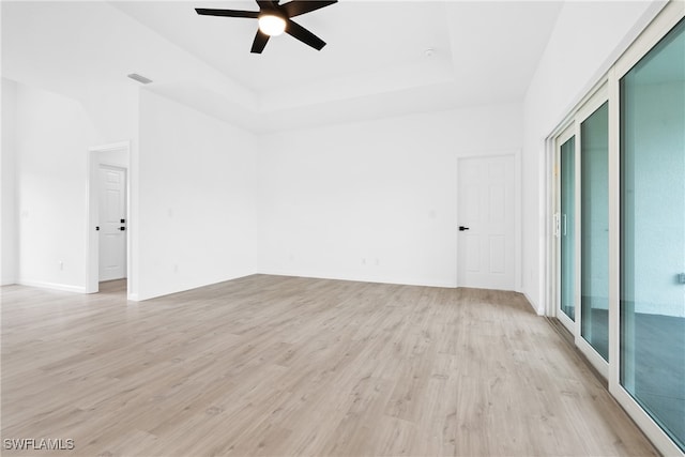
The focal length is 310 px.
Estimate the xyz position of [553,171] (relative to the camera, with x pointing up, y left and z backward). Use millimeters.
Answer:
(649, -2419, -3582)

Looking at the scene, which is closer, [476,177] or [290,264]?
[476,177]

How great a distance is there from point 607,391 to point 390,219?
3.92 meters

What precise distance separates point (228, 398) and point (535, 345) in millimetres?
2554

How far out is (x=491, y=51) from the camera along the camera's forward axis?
3.45 metres

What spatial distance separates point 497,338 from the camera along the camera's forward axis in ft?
9.62

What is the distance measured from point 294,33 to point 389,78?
1829 millimetres

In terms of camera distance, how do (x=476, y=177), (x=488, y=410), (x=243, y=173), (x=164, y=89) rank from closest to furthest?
(x=488, y=410), (x=164, y=89), (x=476, y=177), (x=243, y=173)

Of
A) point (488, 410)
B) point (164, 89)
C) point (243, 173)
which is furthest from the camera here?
point (243, 173)

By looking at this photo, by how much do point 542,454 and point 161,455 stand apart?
5.82 feet

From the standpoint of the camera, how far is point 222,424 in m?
1.69

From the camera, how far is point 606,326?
7.23 ft

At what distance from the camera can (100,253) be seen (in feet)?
19.5

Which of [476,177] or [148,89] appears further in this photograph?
[476,177]

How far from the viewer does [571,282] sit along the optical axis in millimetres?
3102

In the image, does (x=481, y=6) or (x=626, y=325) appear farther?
(x=481, y=6)

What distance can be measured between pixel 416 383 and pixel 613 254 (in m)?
1.47

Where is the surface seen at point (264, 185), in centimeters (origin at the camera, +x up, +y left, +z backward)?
(91, 166, -668)

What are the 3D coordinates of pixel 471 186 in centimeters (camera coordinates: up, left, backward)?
(69, -214, -519)

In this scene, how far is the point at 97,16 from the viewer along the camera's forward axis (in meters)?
3.07

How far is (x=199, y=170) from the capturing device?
5.29 m

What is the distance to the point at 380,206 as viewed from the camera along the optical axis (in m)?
5.70

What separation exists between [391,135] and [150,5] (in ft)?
12.4
